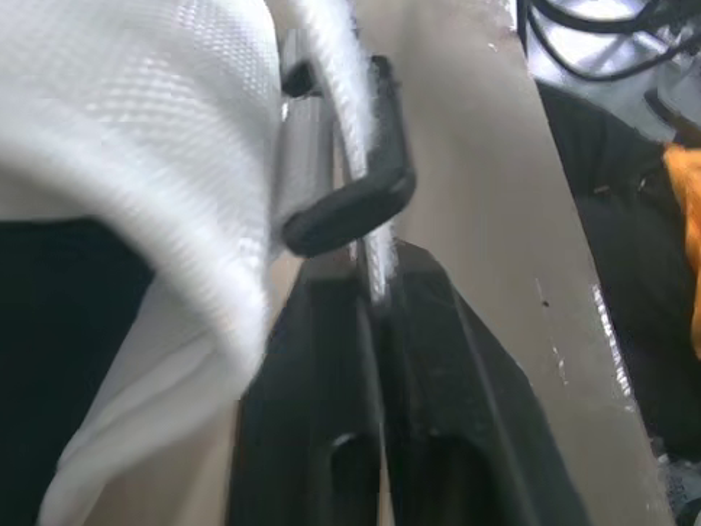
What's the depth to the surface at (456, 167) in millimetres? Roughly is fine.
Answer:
198
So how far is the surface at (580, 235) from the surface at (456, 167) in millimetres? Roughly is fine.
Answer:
51
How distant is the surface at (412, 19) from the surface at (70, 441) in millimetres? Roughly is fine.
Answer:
235
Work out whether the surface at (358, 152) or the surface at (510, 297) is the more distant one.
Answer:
surface at (510, 297)
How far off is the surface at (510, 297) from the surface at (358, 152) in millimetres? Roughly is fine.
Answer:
113
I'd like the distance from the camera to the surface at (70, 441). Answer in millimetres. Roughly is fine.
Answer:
87
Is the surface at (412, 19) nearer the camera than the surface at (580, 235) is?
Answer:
No
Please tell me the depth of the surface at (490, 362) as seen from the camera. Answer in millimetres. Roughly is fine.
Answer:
66
